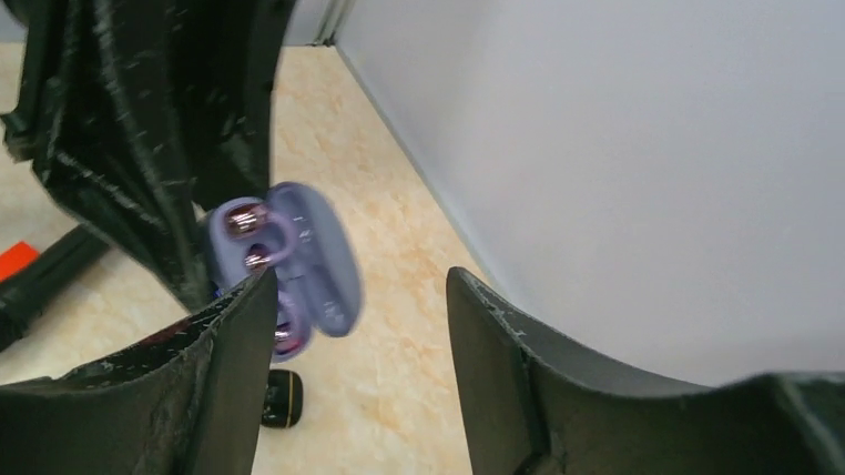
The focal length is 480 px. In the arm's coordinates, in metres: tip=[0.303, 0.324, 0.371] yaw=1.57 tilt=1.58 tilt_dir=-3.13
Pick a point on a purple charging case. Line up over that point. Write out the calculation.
Purple charging case: at (317, 274)
Where the gripper would land: (312, 338)
Gap right in the image ≈ -0.006 m
Gap up in the image ≈ 0.017 m
Image right, in the arm's axes = (cos(yaw), sin(yaw)) = (cos(1.57), sin(1.57)) = (0.001, 1.000)
Image up, in the arm's axes = (-sin(yaw), cos(yaw)) = (-1.000, 0.001)
Move = gap right × image right + gap up × image up = -0.006 × (0.001, 1.000) + 0.017 × (-1.000, 0.001) = (-0.017, -0.006) m
Target = tip + move = (0.303, 0.324) + (-0.017, -0.006) = (0.286, 0.318) m
Length of the move = √((-0.017)² + (-0.006)²) = 0.018 m
Lined up before moving (within 0.02 m)? 0.018 < 0.02, so yes
